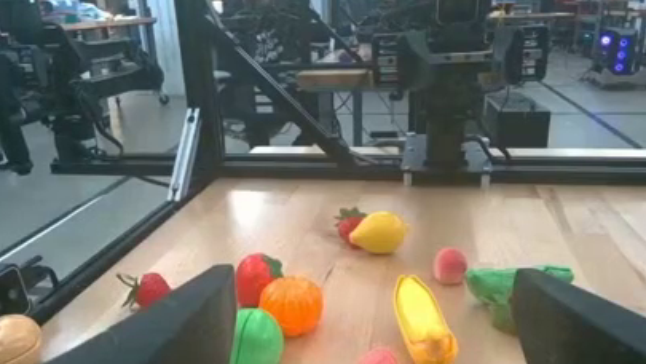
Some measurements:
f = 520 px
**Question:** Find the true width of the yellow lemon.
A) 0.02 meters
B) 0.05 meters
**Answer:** B)

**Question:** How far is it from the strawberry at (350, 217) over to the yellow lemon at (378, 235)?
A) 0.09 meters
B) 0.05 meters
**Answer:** B)

